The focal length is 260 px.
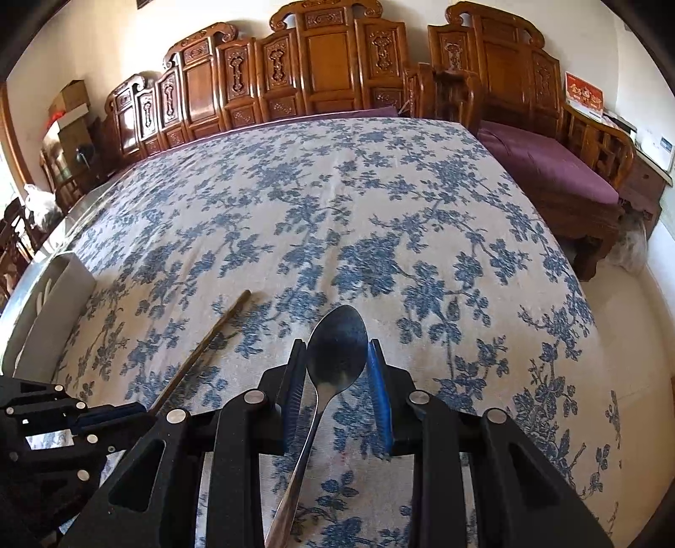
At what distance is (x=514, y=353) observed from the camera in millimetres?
135

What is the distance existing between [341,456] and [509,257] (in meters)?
0.199

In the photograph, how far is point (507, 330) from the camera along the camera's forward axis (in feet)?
0.482

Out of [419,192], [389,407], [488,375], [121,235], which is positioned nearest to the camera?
[389,407]

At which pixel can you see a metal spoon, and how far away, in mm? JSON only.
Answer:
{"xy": [335, 354], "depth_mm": 118}

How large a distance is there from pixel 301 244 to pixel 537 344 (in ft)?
0.671

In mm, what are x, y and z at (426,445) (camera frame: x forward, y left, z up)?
(57, -24, -43)

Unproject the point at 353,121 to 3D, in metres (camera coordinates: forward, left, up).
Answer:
(0.483, -0.039, 0.354)

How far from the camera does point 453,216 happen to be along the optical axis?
23.0 centimetres

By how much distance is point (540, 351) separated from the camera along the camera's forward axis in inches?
5.18

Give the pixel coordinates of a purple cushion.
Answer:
(548, 165)

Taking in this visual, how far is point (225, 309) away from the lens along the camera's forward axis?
0.611 ft

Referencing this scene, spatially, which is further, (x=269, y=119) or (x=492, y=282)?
(x=269, y=119)

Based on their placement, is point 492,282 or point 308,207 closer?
point 492,282

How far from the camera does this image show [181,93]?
979mm

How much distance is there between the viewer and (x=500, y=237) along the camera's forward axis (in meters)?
0.204

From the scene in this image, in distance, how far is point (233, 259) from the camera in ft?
0.732

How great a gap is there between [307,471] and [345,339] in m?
0.075

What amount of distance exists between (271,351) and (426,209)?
0.637ft
